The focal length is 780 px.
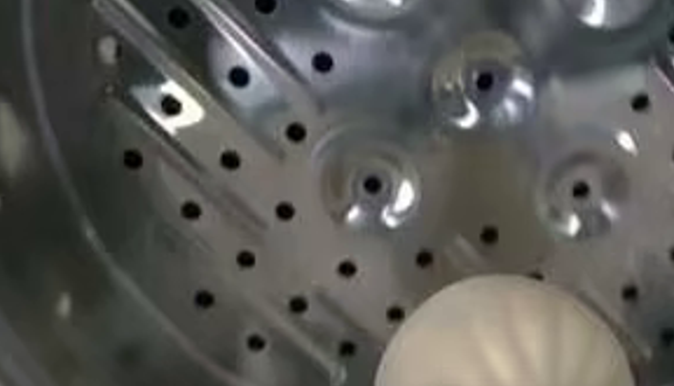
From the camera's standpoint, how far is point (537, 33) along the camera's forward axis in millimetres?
246

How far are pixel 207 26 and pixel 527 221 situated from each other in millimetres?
123

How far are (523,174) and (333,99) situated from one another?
6.8cm

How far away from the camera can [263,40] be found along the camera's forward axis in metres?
0.26

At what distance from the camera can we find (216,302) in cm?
28.6

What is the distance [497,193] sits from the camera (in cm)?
26.4

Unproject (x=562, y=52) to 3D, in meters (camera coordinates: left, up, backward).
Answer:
(-0.074, 0.046, -0.247)

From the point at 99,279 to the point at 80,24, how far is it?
8.1 cm

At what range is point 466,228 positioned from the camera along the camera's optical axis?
10.61 inches

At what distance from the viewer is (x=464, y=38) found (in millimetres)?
250

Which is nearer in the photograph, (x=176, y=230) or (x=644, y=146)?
(x=644, y=146)

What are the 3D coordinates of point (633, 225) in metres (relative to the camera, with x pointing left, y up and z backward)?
(-0.104, -0.011, -0.261)

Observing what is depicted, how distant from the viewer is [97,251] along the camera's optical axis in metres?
0.27

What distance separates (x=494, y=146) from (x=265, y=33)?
0.270ft

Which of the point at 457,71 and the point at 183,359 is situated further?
the point at 183,359

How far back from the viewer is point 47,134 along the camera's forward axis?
26.3 centimetres
